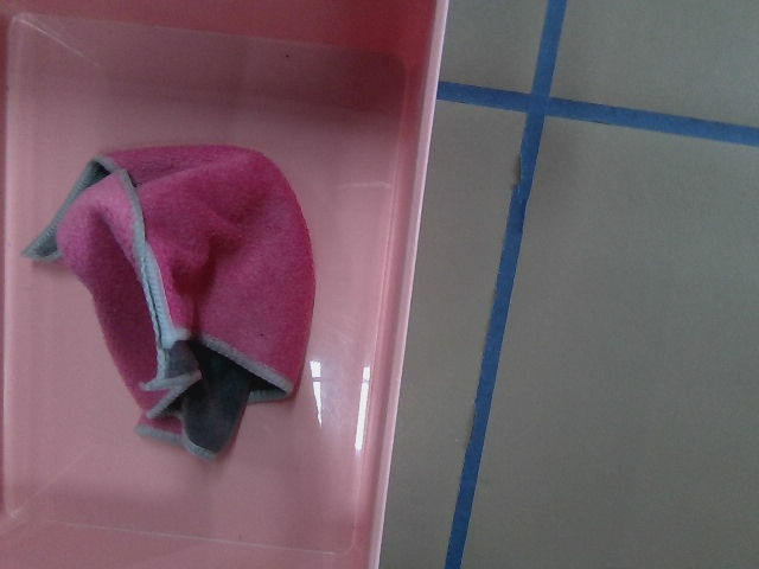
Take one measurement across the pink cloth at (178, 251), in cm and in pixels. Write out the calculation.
True size ≈ 16.4 cm
Edge pixels: (116, 153), (271, 398)
Size in the image = √((271 - 116)² + (398 - 153)²) = 290 px
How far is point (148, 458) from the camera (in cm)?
33.9
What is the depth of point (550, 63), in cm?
30.5
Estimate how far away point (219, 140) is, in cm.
31.0
